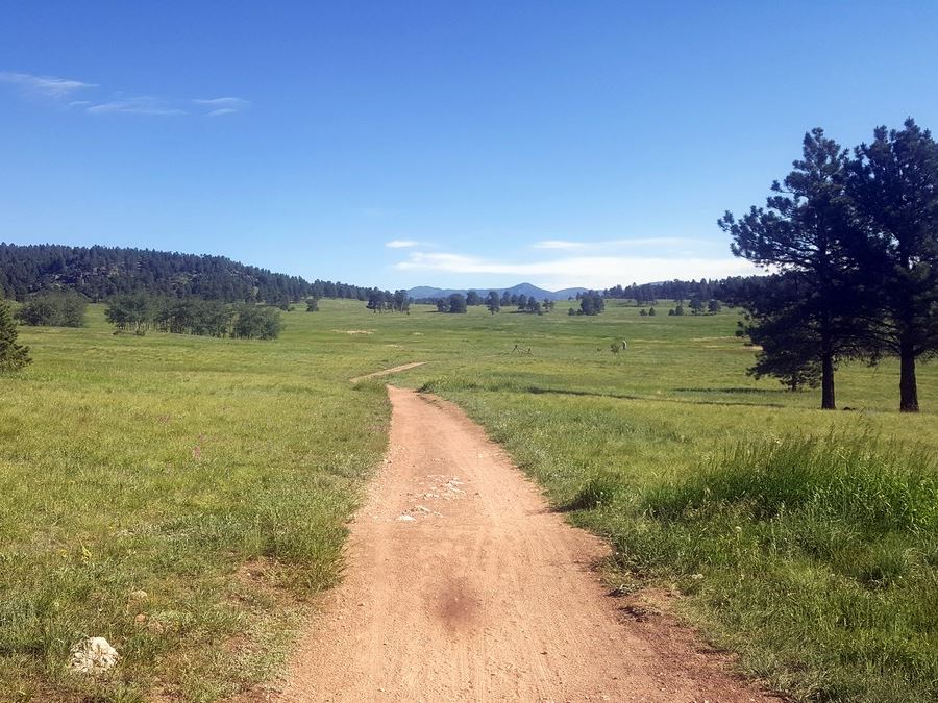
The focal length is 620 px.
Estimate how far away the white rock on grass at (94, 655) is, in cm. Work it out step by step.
Endpoints: (68, 657), (120, 657)
Physical span ≈ 35.7 cm
Span in pixels = 120 − 68 = 52 px
Distance = focal length × physical span ÷ span in pixels = 620 × 35.7 ÷ 52 = 425.7 cm
